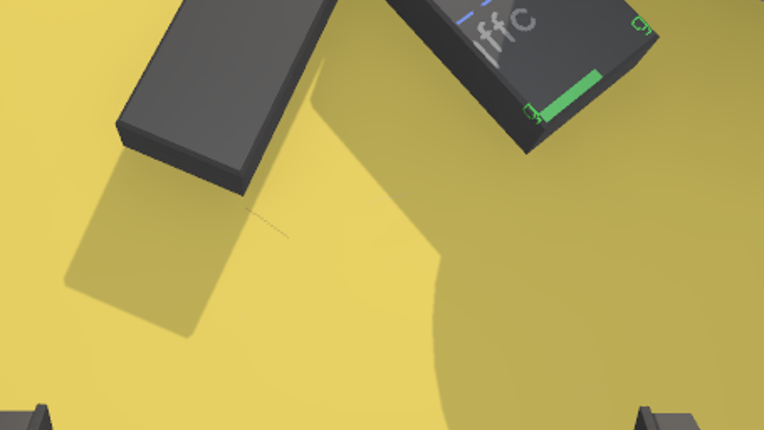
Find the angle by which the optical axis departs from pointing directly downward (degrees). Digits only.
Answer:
18
